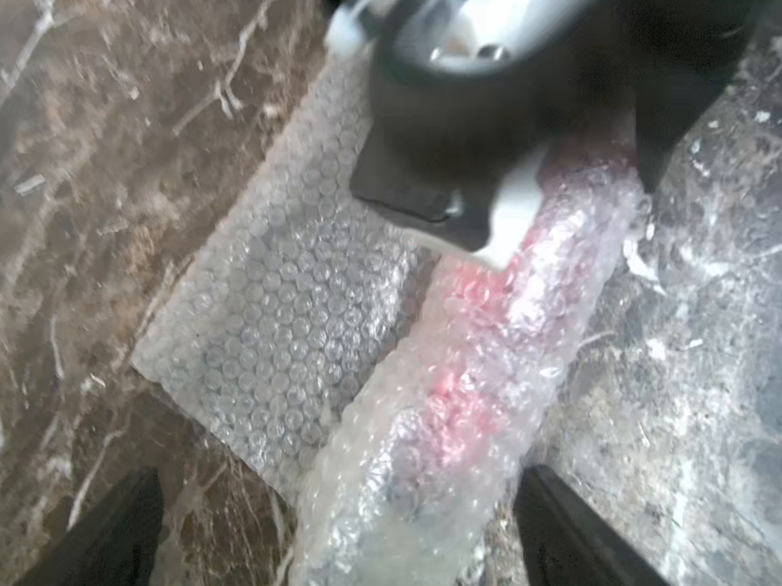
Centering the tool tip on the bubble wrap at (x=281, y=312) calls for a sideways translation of 3cm to the left.
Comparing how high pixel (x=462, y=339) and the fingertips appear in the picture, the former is higher.
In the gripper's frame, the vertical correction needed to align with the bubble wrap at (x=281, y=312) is 5cm down.
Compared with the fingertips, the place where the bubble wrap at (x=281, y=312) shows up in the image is higher.
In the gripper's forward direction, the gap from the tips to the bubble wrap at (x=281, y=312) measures 13cm.
